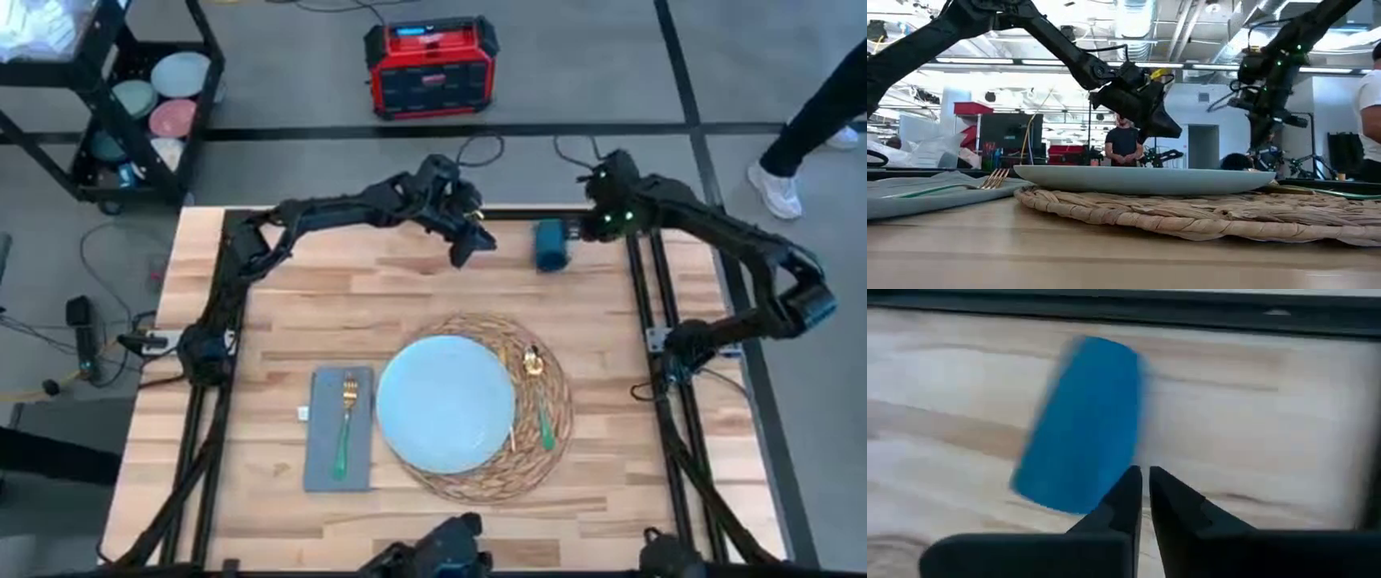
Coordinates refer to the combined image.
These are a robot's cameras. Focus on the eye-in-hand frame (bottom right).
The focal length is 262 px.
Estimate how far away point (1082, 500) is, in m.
0.158
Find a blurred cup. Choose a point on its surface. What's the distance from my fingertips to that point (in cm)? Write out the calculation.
Where the fingertips would meet: pixel (1147, 478), depth ≈ 10.9 cm
Blurred cup: pixel (1083, 421), depth ≈ 16.3 cm
Ahead = object depth − fingertip depth = 16.3 − 10.9 = 5.4 cm
Right of the fingertips ≈ -3.4 cm
Down from the fingertips ≈ -2.7 cm
Distance = √(ahead² + right² + down²) = √(5.4² + (-3.4)² + (-2.7)²) = 6.9 cm
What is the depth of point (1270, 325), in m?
0.173
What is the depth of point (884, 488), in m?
0.294
